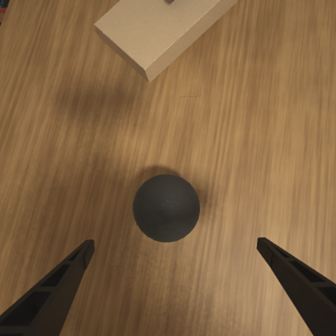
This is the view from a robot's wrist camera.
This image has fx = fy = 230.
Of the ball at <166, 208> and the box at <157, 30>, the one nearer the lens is the ball.
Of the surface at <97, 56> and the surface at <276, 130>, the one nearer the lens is the surface at <276, 130>.
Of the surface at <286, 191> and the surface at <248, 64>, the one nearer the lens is the surface at <286, 191>.
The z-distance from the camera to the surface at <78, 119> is 0.301 m.
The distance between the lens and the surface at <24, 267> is 0.269 m.
